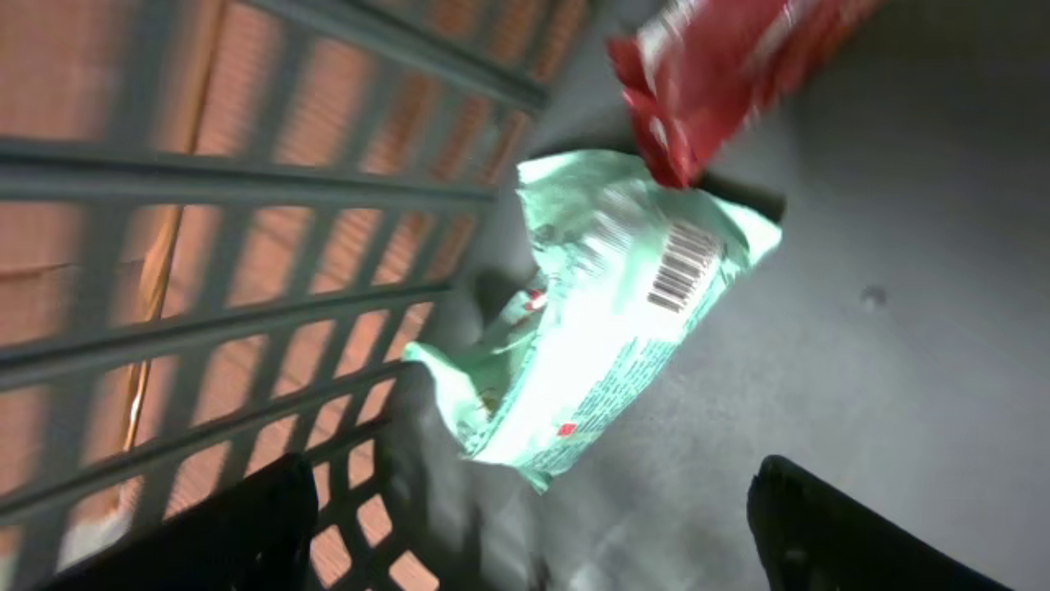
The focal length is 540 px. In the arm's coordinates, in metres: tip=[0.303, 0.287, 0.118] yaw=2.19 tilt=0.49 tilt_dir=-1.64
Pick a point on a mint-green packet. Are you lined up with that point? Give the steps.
Mint-green packet: at (616, 320)
Where the gripper would land: (608, 386)
Gap right in the image ≈ 0.003 m
Gap up in the image ≈ 0.019 m
Image right, in the arm's axes = (cos(yaw), sin(yaw)) = (cos(2.19), sin(2.19)) = (-0.580, 0.814)
Image up, in the arm's axes = (-sin(yaw), cos(yaw)) = (-0.814, -0.580)
Move = gap right · image right + gap up · image up = 0.003 · (-0.580, 0.814) + 0.019 · (-0.814, -0.580) = (-0.017, -0.009) m
Goal = tip + move = (0.303, 0.287) + (-0.017, -0.009) = (0.286, 0.278) m
Distance to move = √((-0.017)² + (-0.009)²) = 0.019 m
Lined up (within 0.02 m)? 0.019 < 0.02, so yes
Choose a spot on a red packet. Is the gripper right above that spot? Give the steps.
Red packet: at (721, 66)
Where the gripper would land: (608, 386)
Gap right in the image ≈ 0.025 m
Gap up in the image ≈ 0.088 m
Image right, in the arm's axes = (cos(yaw), sin(yaw)) = (cos(2.19), sin(2.19)) = (-0.580, 0.814)
Image up, in the arm's axes = (-sin(yaw), cos(yaw)) = (-0.814, -0.580)
Move = gap right · image right + gap up · image up = 0.025 · (-0.580, 0.814) + 0.088 · (-0.814, -0.580) = (-0.086, -0.031) m
Goal = tip + move = (0.303, 0.287) + (-0.086, -0.031) = (0.217, 0.256) m
Distance to move = √((-0.086)² + (-0.031)²) = 0.091 m
Lined up (within 0.02 m)? 0.091 ≥ 0.02, so no
